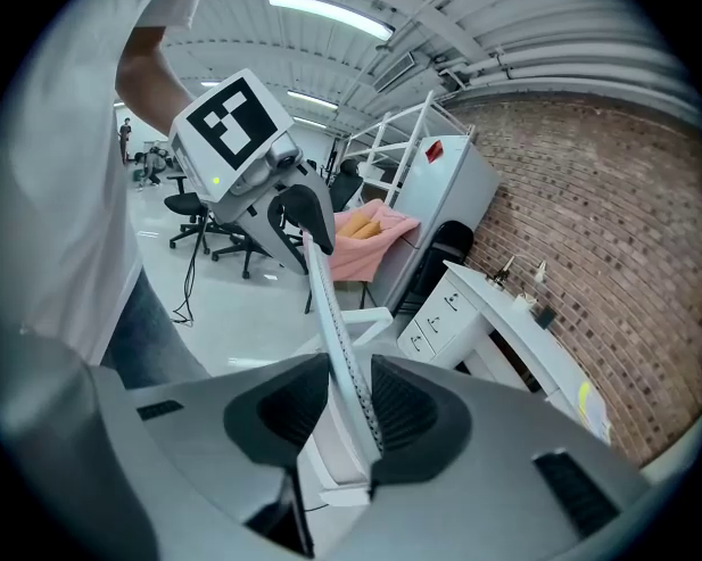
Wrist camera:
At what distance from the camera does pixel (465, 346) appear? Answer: 100.1 cm
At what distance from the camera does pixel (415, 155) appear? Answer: 120.3 cm
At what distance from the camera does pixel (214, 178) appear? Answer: 9.6 cm
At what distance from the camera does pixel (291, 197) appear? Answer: 19.0 cm
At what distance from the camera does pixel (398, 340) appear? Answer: 128.0 cm
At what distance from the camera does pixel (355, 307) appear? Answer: 149.2 cm
